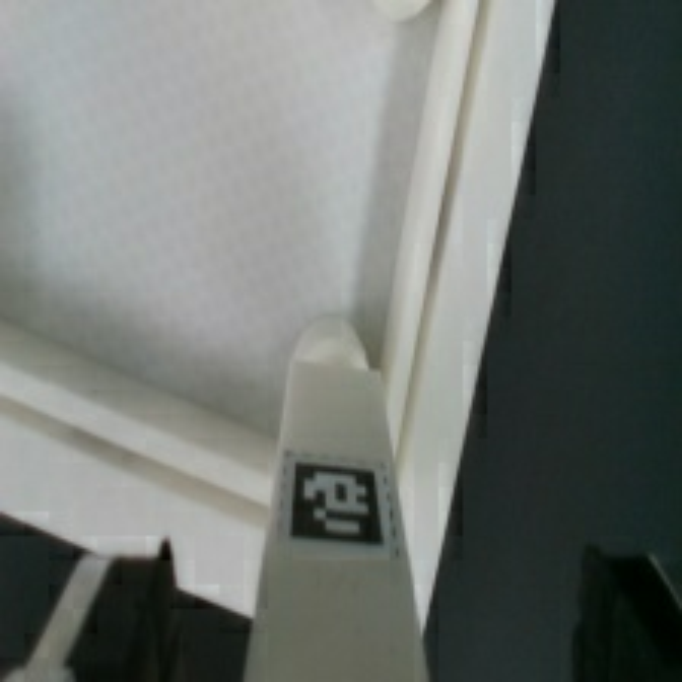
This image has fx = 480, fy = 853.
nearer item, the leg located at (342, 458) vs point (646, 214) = The leg located at (342, 458)
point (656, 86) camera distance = 7.9 in
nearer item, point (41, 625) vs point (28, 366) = Point (28, 366)
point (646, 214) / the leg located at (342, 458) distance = 6.3 in
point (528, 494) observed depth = 8.5 in
